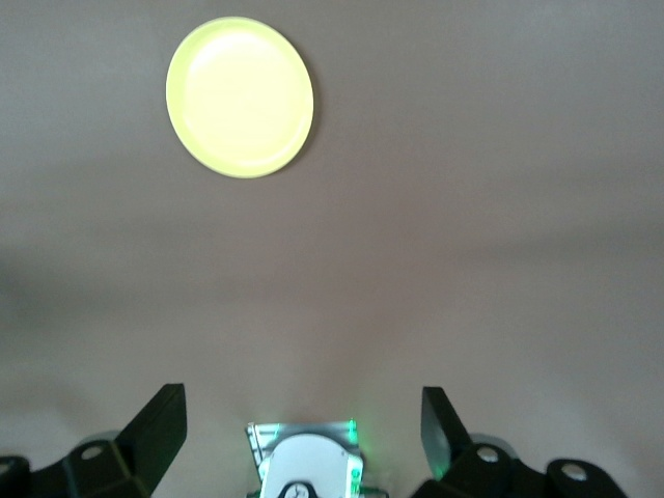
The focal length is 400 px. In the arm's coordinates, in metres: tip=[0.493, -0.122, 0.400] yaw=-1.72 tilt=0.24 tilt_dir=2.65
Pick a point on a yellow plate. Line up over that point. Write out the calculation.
Yellow plate: pixel (239, 83)
Going straight down, the gripper lands at: (347, 193)
Offset right in the image ~ -0.135 m
Offset up in the image ~ 0.140 m
Image right, in the arm's axes = (cos(yaw), sin(yaw)) = (cos(-1.72), sin(-1.72)) = (-0.149, -0.989)
Image up, in the arm's axes = (-sin(yaw), cos(yaw)) = (0.989, -0.149)
Move = offset right * image right + offset up * image up = -0.135 * (-0.149, -0.989) + 0.140 * (0.989, -0.149) = (0.159, 0.113) m
New position = tip + move = (0.493, -0.122) + (0.159, 0.113) = (0.652, -0.009) m
Length of the move = sqrt(0.159**2 + 0.113**2) = 0.195 m
Already lined up (within 0.02 m)? 0.195 >= 0.02, so no
